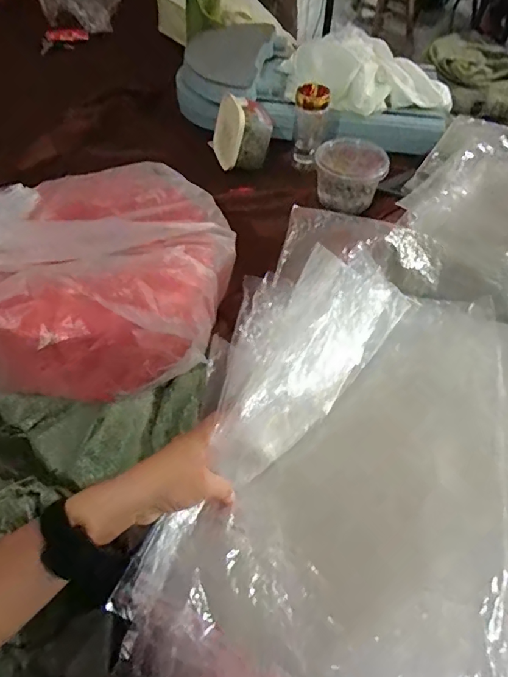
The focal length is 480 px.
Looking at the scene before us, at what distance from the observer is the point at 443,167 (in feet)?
2.550

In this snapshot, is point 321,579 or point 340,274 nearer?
point 321,579

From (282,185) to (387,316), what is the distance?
16.61 inches

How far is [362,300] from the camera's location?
48.9 cm

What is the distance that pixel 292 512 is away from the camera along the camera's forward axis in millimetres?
430

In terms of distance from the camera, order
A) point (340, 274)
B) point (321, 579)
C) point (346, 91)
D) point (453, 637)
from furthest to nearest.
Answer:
point (346, 91), point (340, 274), point (321, 579), point (453, 637)

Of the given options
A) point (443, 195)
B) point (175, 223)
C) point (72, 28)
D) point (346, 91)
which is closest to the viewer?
point (175, 223)

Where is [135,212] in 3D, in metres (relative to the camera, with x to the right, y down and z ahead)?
(-0.132, -0.141, 0.531)

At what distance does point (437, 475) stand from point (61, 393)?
15.58 inches

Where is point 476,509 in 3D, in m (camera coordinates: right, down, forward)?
(0.186, 0.143, 0.399)

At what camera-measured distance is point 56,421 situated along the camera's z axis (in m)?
0.526

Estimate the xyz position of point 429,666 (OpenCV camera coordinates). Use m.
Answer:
(0.129, 0.242, 0.351)

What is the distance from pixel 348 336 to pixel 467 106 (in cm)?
214.5

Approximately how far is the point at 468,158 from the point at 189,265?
0.557 metres

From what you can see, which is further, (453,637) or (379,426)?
(379,426)

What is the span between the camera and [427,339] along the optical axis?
0.493 metres

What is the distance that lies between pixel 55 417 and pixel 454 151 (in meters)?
0.732

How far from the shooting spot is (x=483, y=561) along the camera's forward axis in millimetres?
375

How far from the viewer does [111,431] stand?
0.475m

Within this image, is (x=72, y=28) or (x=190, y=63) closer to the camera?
(x=190, y=63)

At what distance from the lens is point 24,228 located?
475mm

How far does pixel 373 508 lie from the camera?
0.425 meters

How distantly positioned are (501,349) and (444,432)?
0.104 m
